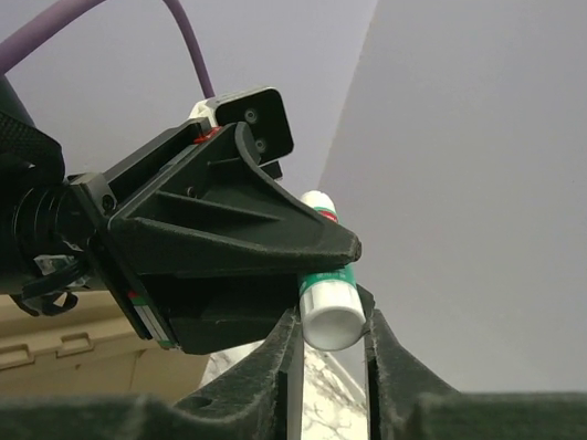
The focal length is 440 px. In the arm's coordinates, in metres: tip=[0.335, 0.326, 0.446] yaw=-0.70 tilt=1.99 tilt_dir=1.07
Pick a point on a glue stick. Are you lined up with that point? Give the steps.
Glue stick: at (331, 306)
Where the gripper would land if lowered vertically: (340, 319)
Gap right in the picture: about -0.007 m
Gap up in the picture: about -0.015 m, ignoring height (the point only appears above the landing spot because of the viewpoint)
Picture right, in the arm's axes = (cos(yaw), sin(yaw)) = (cos(-0.70), sin(-0.70)) = (0.765, -0.644)
Picture up, in the arm's axes = (-sin(yaw), cos(yaw)) = (0.644, 0.765)
Move = gap right * picture right + gap up * picture up = -0.007 * (0.765, -0.644) + (-0.015) * (0.644, 0.765) = (-0.015, -0.007) m
Goal = tip + move = (0.335, 0.326) + (-0.015, -0.007) = (0.320, 0.319) m
Distance to move = sqrt((-0.015)^2 + (-0.007)^2) = 0.017 m
Lined up (within 0.02 m)? 0.017 < 0.02, so yes
